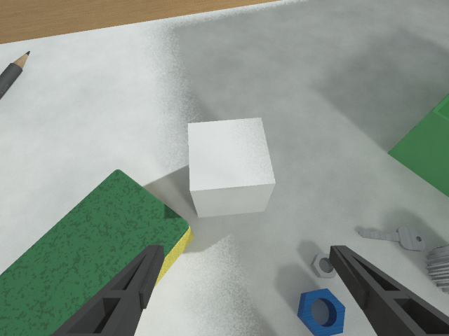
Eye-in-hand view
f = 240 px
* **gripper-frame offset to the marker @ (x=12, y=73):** 25.1 centimetres left, 9.1 centimetres up, 20.7 centimetres forward
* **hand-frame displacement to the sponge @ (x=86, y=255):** 9.8 centimetres left, 3.3 centimetres down, 4.6 centimetres forward
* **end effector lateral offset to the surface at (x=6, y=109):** 24.5 centimetres left
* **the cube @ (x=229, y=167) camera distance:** 16.4 centimetres
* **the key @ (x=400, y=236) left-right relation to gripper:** right
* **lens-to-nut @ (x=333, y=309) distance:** 16.3 centimetres
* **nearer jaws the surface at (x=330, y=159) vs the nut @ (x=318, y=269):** the nut @ (x=318, y=269)
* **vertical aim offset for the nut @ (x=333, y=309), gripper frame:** 7.2 centimetres down
